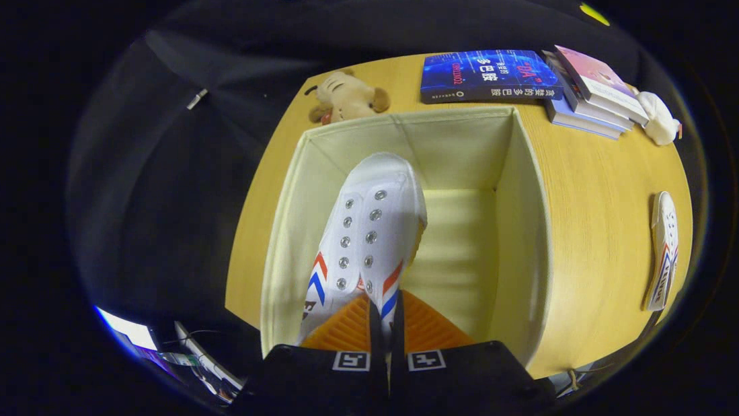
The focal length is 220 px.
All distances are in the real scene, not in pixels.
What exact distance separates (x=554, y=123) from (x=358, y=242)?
1.317 feet

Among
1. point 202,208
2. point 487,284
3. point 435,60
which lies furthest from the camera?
point 202,208

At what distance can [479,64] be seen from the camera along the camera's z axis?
0.304m

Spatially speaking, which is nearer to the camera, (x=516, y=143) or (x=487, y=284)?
(x=516, y=143)

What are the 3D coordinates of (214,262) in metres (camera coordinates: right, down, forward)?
(-0.608, 0.239, 0.677)

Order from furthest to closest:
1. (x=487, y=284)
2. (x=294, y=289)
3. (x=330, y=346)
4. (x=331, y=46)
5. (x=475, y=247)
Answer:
1. (x=331, y=46)
2. (x=475, y=247)
3. (x=487, y=284)
4. (x=294, y=289)
5. (x=330, y=346)

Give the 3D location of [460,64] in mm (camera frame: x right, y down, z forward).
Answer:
(175, -334, 328)

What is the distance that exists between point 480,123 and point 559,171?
0.700 ft

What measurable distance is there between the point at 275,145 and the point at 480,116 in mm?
543

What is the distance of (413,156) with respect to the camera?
0.732 ft

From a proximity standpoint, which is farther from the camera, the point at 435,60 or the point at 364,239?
the point at 435,60

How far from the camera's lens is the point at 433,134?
181 millimetres

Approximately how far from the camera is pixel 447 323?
0.305 feet

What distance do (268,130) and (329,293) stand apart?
3.122ft

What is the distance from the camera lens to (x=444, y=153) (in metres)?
0.208

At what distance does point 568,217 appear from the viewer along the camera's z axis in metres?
0.213

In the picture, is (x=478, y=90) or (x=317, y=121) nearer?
(x=478, y=90)

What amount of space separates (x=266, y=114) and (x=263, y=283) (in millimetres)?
934

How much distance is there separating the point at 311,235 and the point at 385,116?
14.6 centimetres

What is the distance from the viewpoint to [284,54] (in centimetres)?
56.4

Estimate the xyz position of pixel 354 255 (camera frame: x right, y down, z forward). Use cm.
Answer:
(-1.0, 3.7, 14.6)

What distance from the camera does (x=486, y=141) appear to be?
17.3 centimetres

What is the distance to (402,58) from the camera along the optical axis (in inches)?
19.34
